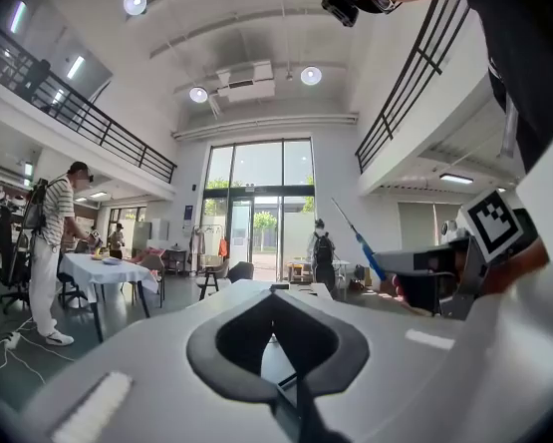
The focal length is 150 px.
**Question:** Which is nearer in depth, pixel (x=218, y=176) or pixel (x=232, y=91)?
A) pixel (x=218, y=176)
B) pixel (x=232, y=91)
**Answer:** B

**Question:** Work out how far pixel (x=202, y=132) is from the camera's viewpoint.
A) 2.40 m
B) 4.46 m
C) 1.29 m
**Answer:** B

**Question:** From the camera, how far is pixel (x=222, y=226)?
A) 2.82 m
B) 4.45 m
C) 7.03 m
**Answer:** B

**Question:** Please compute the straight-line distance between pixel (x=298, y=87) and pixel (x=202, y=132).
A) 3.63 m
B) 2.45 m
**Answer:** A

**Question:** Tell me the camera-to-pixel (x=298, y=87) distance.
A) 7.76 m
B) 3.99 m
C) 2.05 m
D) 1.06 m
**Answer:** B

